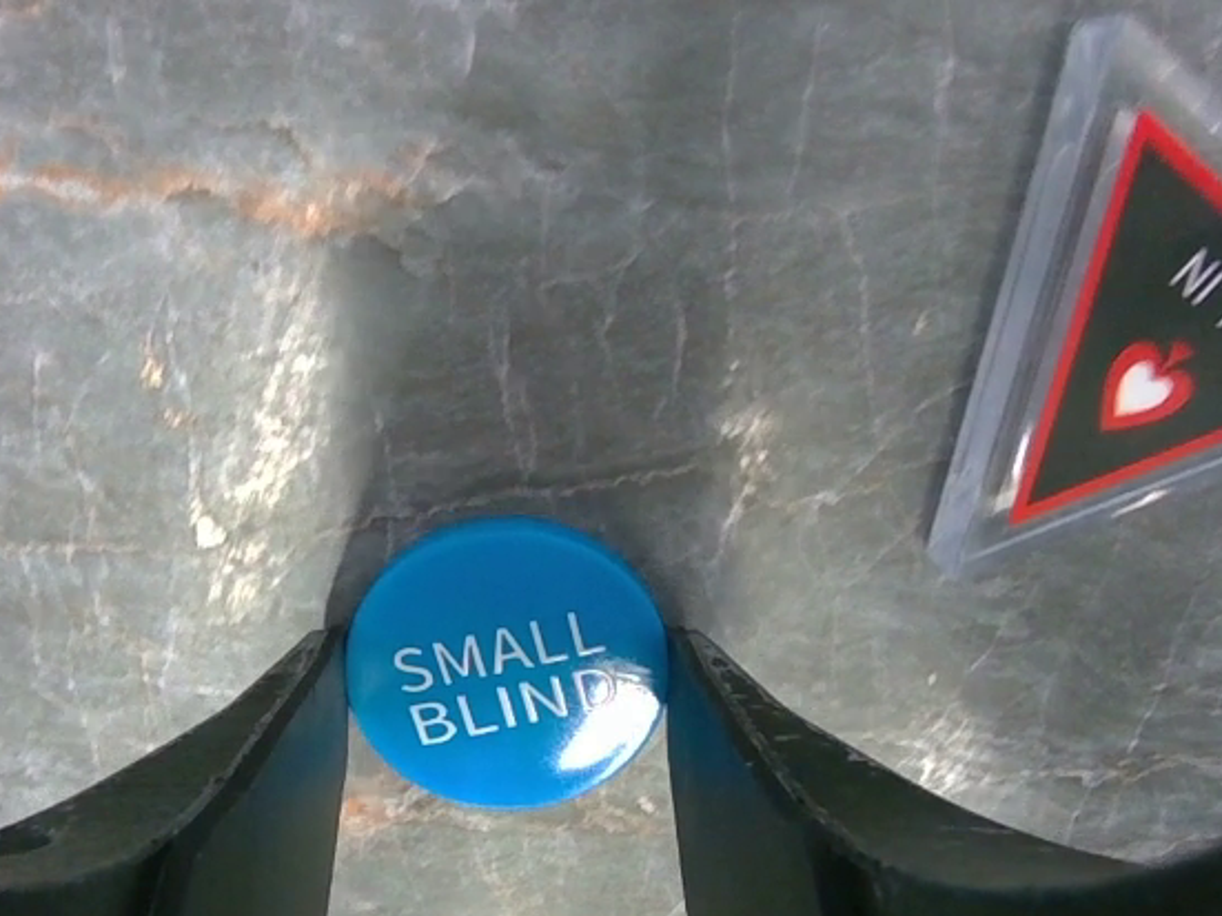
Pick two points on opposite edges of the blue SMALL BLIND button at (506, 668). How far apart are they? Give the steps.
True span ≈ 4.4 cm
Edge pixels: (506, 520), (506, 808)
Span in pixels = 808 − 520 = 288 px
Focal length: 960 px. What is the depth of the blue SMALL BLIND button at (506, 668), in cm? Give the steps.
Distance = focal length × true span ÷ span in pixels = 960 × 4.4 ÷ 288 = 14.7 cm
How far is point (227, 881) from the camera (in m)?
0.077
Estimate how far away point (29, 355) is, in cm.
13.3
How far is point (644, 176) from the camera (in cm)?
12.3
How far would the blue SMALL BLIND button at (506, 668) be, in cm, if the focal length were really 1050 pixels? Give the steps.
Distance = focal length × true span ÷ span in pixels = 1050 × 4.4 ÷ 288 = 16.0 cm
